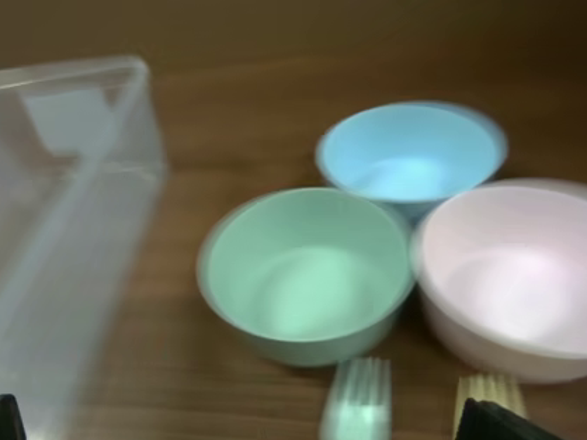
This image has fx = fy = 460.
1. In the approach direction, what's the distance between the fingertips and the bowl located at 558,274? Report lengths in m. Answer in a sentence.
In the pointing direction, the distance still to close between the jaws and the bowl located at 558,274 is 0.173 m.
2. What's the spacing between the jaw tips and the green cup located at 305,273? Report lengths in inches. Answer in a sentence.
From the end effector fingertips to the green cup located at 305,273 it is 8.7 in.
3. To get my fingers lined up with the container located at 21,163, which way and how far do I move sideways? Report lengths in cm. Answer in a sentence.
Taken left-right from the claw, the container located at 21,163 is located 23.0 cm to the left.
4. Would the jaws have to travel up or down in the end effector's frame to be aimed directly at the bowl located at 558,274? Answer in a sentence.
For pointing at the bowl located at 558,274, the required vertical shift in the tool frame is down.
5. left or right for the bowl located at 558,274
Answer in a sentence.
To line up with the bowl located at 558,274, the gripper must shift right.
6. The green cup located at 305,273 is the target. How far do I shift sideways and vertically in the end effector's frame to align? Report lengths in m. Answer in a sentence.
To center the green cup located at 305,273 on the tool axis, the gripper moves 0.034 m to the right and 0.072 m down.
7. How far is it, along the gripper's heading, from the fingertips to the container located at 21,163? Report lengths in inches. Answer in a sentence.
The fingertips would draw even with the container located at 21,163 after a forward move of 14.5 in.
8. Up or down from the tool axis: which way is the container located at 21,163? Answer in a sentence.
To aim directly at the container located at 21,163, the end effector must shift, in its own frame, down.
